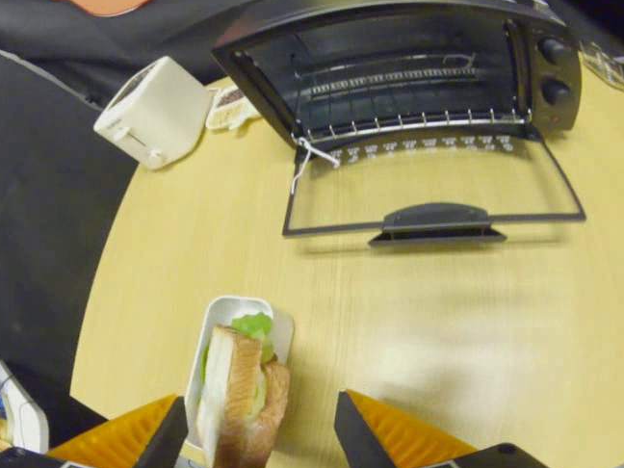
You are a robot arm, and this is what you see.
Query: What's the camera's distance to the sandwich near (241,409), in centimetres?
Result: 12.5 centimetres
Query: Of the surface at (163,278) and the surface at (423,100), which one is farther from the camera?
Result: the surface at (163,278)
Query: Report the depth value at the surface at (376,448). Measure in centimetres.
Result: 8.2 centimetres
Query: Tell me how far into the scene the surface at (439,196) sits, measured from the camera. Measure in centimetres.
Result: 27.9 centimetres
Query: The sandwich near (241,409) is how far from the surface at (423,100), in centimetres?
Result: 38.1 centimetres
Query: Check: the surface at (132,276) nearer than 60 centimetres to camera? Return a boolean.
Result: true
Query: Of the surface at (349,180) and the surface at (96,317), which has the smaller depth?
Result: the surface at (349,180)
Query: Please determine how far apart the surface at (376,448) and the surface at (132,276) are. Measure in centimetres.
Result: 42.9 centimetres
